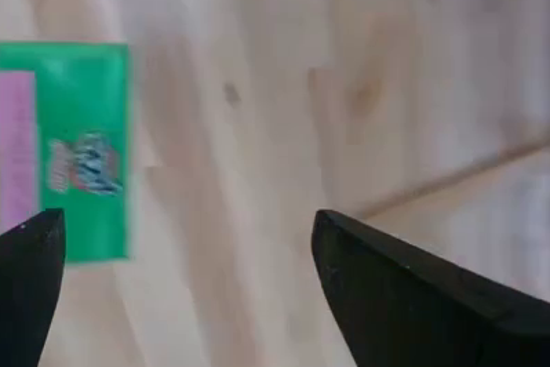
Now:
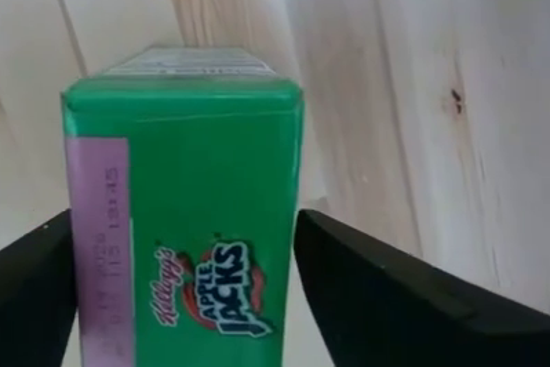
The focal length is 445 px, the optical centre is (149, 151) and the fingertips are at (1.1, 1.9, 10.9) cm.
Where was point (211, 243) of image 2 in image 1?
[83, 134]
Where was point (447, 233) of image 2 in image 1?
[235, 190]
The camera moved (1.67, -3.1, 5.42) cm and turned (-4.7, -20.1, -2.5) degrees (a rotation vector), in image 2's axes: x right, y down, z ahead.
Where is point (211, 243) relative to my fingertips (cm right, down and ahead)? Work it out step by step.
Match in image 1: (83, 134)
Lens distortion: small
Without the rotation = (83, 134) rotated by (4.7, 20.1, 2.5) degrees = (243, 97)
Shift in y = 97 - 243 = -146 px
Pixels from centre = 97 - 151 = -54 px
Depth = (focal length * move down - pixels from centre * move ahead) / shift = (445 * (-3.1) - (-54) * 5.42) / (-146) = (-1379.5 - (-292.68)) / (-146) = -1086.82 / (-146) = 7.4 cm
Right of the camera = (x - centre x) * depth / focal length = (211 - 149) * 7.4 / 445 = 1.0 cm
Down from the camera = (y - centre y) * depth / focal length = (243 - 151) * 7.4 / 445 = 1.5 cm
Offset = (right, down, depth) - fingertips = (1.0, 1.5, 7.4) - (1.1, 1.9, 10.9) = (-0.1, -0.4, -3.5) cm
Between the fingers? maybe
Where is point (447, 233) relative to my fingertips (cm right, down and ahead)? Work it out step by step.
Match in image 1: (235, 190)
Lens distortion: small
Without the rotation = (235, 190) rotated by (4.7, 20.1, 2.5) degrees = (415, 164)
Shift in y = 164 - 233 = -69 px
Pixels from centre = 164 - 151 = 13 px
Depth = (focal length * move down - pixels from centre * move ahead) / shift = (445 * (-3.1) - 13 * 5.42) / (-69) = (-1379.5 - 70.46) / (-69) = -1449.96 / (-69) = 21.0 cm
Right of the camera = (x - centre x) * depth / focal length = (447 - 149) * 21.0 / 445 = 14.1 cm
Down from the camera = (y - centre y) * depth / focal length = (233 - 151) * 21.0 / 445 = 3.9 cm
Offset = (right, down, depth) - fingertips = (14.1, 3.9, 21.0) - (1.1, 1.9, 10.9) = (13.0, 2.0, 10.1) cm
Between the fingers? no
